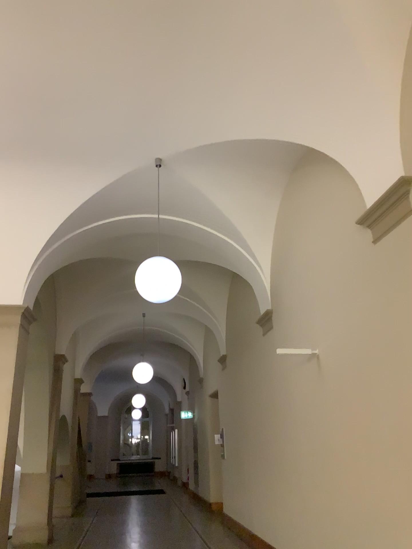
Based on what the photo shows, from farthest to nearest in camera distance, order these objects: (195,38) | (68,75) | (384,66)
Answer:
(68,75)
(195,38)
(384,66)

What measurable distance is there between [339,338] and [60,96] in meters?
3.48

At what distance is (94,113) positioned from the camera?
15.0 ft

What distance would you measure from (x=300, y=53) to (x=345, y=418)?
3114 mm

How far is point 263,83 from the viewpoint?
13.1 feet

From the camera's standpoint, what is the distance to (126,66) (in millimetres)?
4023

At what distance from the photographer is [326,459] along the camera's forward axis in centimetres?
438

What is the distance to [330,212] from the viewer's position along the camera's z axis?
14.7 feet

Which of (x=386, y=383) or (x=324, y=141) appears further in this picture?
(x=324, y=141)

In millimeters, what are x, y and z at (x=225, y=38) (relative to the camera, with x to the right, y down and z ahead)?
(164, -1875, 3715)

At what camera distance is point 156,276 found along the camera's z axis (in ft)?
15.1

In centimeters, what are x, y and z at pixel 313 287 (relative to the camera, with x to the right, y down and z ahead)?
(115, 20, 484)

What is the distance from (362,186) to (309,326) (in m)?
1.73

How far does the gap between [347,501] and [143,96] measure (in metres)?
4.14

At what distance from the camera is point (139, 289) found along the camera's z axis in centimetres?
473

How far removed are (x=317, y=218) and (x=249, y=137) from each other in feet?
3.63

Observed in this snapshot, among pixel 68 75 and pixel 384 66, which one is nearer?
pixel 384 66

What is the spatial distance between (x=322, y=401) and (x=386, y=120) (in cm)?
269

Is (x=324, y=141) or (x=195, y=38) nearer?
(x=195, y=38)

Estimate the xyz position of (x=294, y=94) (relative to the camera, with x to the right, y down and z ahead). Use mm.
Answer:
(764, -1499, 3922)

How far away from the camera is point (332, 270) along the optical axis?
4.43m

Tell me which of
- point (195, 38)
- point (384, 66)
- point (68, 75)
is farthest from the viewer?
point (68, 75)

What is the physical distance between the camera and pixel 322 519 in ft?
14.3
